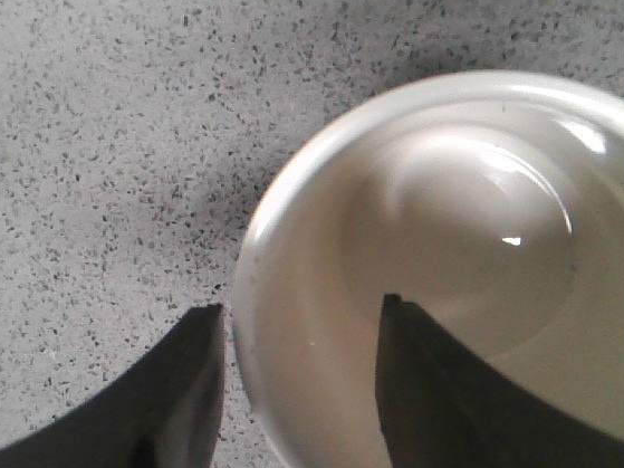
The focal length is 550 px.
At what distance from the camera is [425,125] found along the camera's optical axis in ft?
0.565

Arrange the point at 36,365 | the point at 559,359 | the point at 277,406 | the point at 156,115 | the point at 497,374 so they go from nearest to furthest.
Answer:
the point at 497,374 < the point at 277,406 < the point at 559,359 < the point at 156,115 < the point at 36,365

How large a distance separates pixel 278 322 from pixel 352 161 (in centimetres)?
6.6

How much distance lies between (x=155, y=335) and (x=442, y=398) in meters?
0.154

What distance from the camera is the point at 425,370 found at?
92 mm

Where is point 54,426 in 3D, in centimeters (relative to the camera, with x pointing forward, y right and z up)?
(7.2, -3.4, -2.5)

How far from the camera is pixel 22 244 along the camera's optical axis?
22.1cm

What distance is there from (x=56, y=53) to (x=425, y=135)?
143 mm

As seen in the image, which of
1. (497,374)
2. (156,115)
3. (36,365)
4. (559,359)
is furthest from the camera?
(36,365)

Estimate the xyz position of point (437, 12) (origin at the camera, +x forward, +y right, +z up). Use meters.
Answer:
(0.178, 0.041, 0.072)

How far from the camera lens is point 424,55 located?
0.180 m

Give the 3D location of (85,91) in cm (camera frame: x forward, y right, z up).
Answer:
(20.6, -8.6, 5.4)

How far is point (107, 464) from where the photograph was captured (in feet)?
0.207

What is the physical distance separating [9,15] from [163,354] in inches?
7.09

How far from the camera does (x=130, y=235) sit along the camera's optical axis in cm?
21.1

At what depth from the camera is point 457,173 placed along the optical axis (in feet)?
0.590

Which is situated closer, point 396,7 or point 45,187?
point 396,7

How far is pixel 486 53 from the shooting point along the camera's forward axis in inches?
6.94

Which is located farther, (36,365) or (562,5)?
(36,365)

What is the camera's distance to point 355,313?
0.618 feet

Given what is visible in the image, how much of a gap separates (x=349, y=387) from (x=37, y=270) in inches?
5.64

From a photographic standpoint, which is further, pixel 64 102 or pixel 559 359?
pixel 64 102

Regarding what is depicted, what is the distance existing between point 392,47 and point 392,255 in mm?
70
